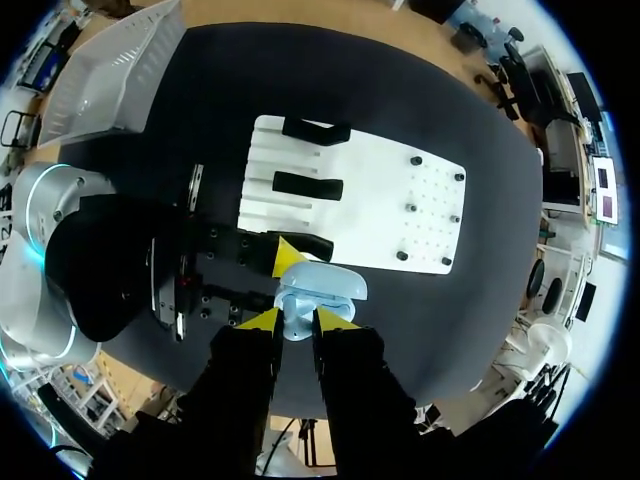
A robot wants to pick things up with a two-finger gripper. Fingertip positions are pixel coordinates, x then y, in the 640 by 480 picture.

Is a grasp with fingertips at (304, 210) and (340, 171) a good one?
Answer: No

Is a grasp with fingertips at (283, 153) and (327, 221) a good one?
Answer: No

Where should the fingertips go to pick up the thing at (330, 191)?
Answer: [[265, 180], [345, 195]]

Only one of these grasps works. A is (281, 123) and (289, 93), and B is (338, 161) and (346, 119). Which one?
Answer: B

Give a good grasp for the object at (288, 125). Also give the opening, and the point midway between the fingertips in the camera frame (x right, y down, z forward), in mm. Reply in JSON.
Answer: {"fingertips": [[311, 152], [316, 119]], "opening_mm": 41, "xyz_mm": [8, -107, 214]}

